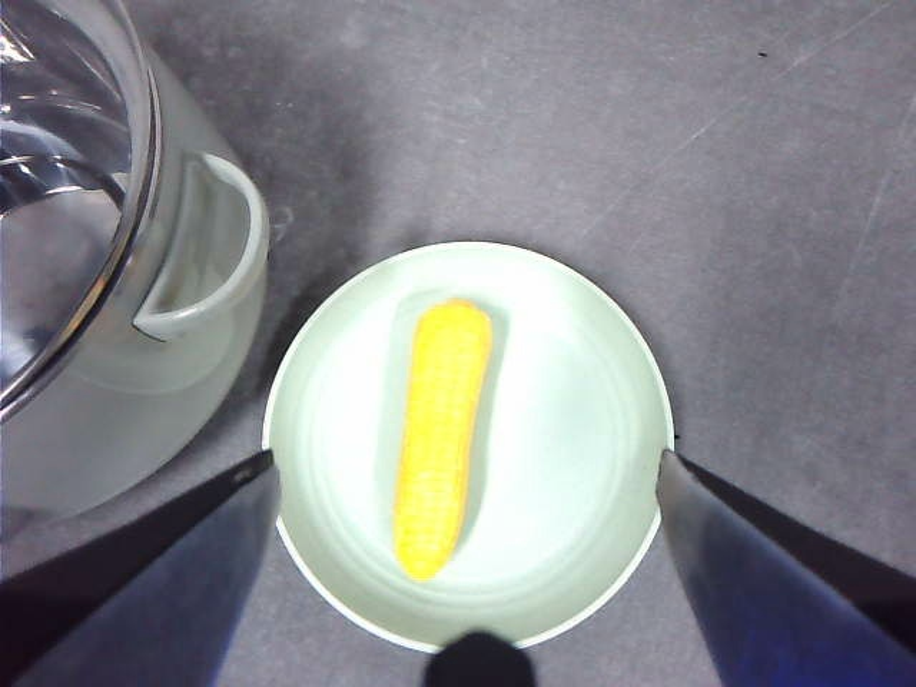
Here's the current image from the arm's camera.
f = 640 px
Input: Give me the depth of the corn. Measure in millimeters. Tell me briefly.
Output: Roughly 304 millimetres.
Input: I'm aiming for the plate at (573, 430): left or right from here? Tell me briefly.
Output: Right!
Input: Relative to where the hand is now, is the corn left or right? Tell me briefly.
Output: Left, as far as I can tell.
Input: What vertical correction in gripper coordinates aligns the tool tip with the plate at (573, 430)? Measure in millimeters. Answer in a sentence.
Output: Move 93 millimetres down.
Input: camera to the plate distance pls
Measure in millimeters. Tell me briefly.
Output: Estimated at 337 millimetres.
